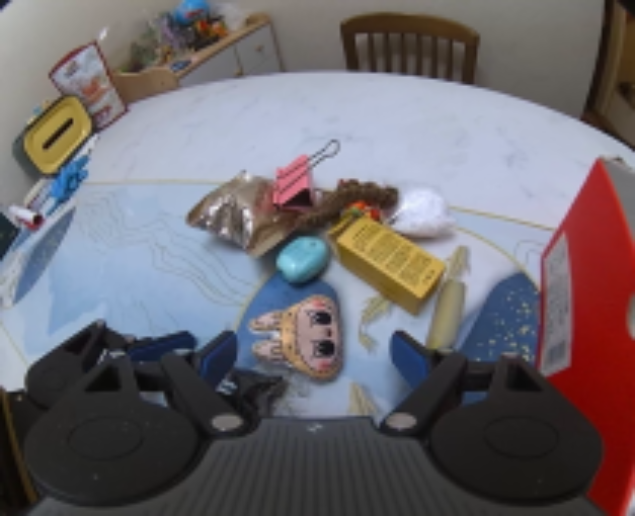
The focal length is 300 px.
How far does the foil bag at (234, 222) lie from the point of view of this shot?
Approximately 221 mm
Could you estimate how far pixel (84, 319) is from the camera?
Approximately 232 mm
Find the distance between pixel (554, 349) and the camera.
Approximately 134 mm
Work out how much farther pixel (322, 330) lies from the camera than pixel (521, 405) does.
Approximately 117 mm
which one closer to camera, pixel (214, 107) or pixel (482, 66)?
Pixel (214, 107)
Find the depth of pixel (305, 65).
Approximately 991 mm
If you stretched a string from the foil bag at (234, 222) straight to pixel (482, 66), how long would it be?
Approximately 1109 mm
